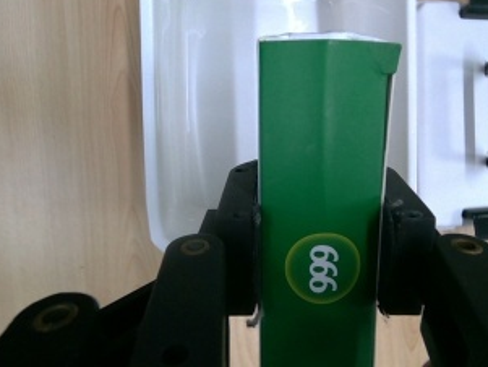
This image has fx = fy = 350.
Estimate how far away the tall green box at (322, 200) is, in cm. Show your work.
Physical span ≈ 2.8 cm
Opposite edges: (260, 200), (381, 200)
Apparent span = 381 − 260 = 121 px
Depth = focal length × physical span / apparent span = 350 × 2.8 / 121 = 8.1 cm
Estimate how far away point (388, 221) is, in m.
0.080
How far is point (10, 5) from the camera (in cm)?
30.7
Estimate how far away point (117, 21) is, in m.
0.324
